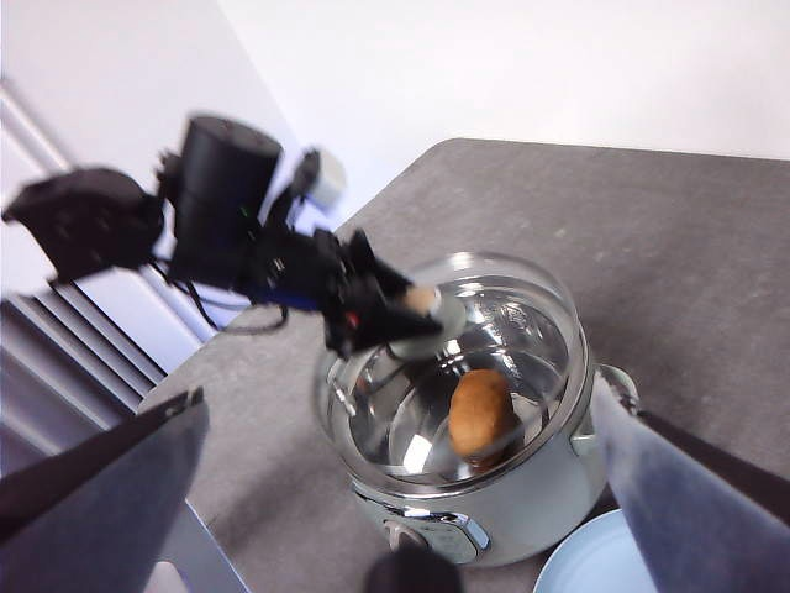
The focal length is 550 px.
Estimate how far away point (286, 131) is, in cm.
159.9
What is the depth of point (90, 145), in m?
1.317
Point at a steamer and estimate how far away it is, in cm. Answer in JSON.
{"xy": [495, 496], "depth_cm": 40.3}
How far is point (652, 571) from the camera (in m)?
0.108
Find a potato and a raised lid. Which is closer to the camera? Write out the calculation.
Potato: at (482, 414), depth: about 47.2 cm
Raised lid: at (495, 321), depth: about 55.4 cm
Comparison: 47.2 < 55.4
Answer: potato
